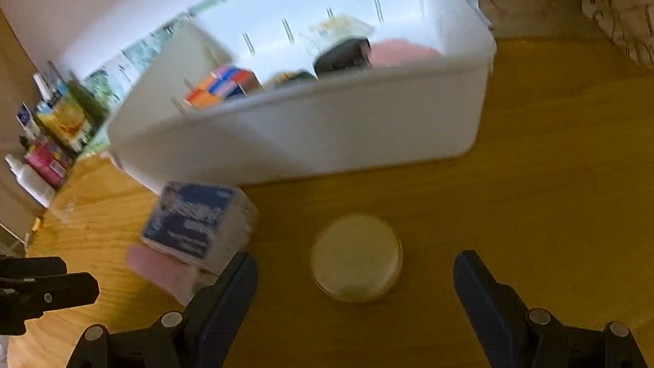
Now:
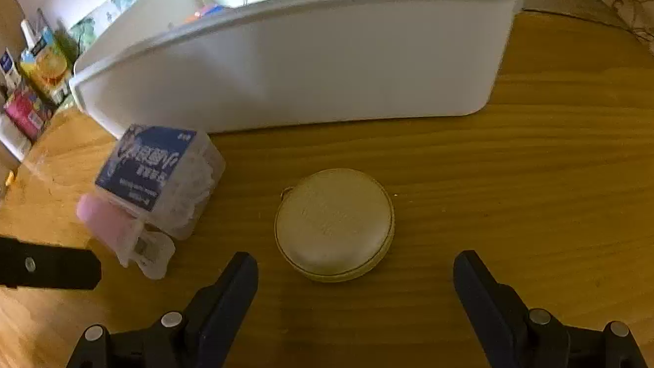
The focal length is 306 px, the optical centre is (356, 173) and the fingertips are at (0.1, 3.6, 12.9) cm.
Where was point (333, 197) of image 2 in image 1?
[353, 238]
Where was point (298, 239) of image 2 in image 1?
[328, 272]
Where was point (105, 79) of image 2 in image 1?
[140, 144]
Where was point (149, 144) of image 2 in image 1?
[190, 201]
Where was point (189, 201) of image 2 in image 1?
[232, 246]
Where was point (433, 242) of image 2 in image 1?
[436, 265]
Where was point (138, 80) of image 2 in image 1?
[174, 147]
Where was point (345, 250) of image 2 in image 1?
[365, 278]
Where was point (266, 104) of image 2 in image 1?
[288, 164]
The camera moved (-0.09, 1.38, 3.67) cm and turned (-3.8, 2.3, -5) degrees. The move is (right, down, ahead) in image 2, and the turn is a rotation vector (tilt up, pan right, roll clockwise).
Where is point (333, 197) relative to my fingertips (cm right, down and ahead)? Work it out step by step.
In image 1: (353, 238)
Lens distortion: small
Without the rotation = (353, 238) rotated by (3.8, -2.3, 5) degrees = (336, 216)
Disparity in y = 216 - 197 = 19 px
Pixels from centre = 216 - 173 = 43 px
Depth = (focal length * move down - pixels from centre * move ahead) / disparity = (306 * 1.38 - 43 * 3.67) / 19 = (422.28 - 157.81) / 19 = 264.47 / 19 = 13.9 cm
Right of the camera = (x - centre x) * depth / focal length = (333 - 356) * 13.9 / 306 = -1.0 cm
Down from the camera = (y - centre y) * depth / focal length = (197 - 173) * 13.9 / 306 = 1.1 cm
Offset = (right, down, depth) - fingertips = (-1.0, 1.1, 13.9) - (0.1, 3.6, 12.9) = (-1.1, -2.5, 1.0) cm
Between the fingers? no
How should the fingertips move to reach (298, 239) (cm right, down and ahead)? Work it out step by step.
In image 1: (328, 272)
Lens distortion: small
Without the rotation = (328, 272) rotated by (3.8, -2.3, 5) degrees = (309, 247)
Disparity in x = 309 - 298 = 11 px
Pixels from centre = 309 - 356 = -47 px
Depth = (focal length * move right - pixels from centre * move ahead) / disparity = (306 * (-0.09) - (-47) * 3.67) / 11 = (-27.54 - (-172.49)) / 11 = 144.95 / 11 = 13.2 cm
Right of the camera = (x - centre x) * depth / focal length = (298 - 356) * 13.2 / 306 = -2.5 cm
Down from the camera = (y - centre y) * depth / focal length = (239 - 173) * 13.2 / 306 = 2.8 cm
Offset = (right, down, depth) - fingertips = (-2.5, 2.8, 13.2) - (0.1, 3.6, 12.9) = (-2.6, -0.8, 0.3) cm
Between the fingers? maybe
